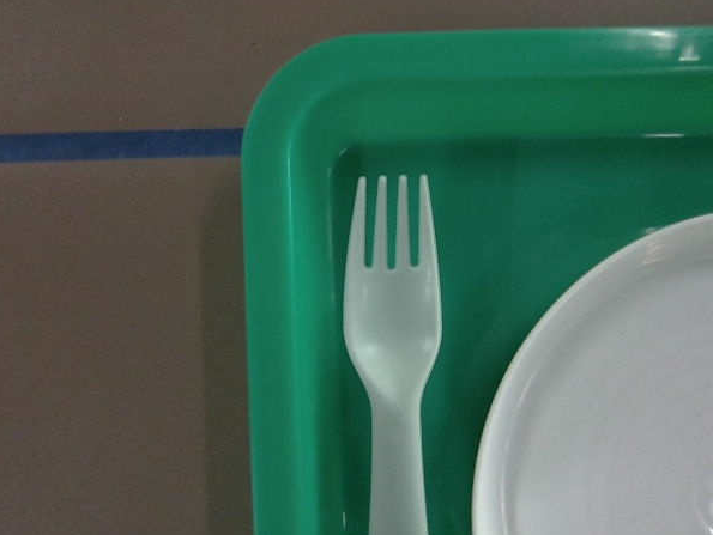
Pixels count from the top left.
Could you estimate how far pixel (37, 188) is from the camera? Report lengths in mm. 196
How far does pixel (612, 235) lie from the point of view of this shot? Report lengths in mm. 191
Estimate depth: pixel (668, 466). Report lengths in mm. 180
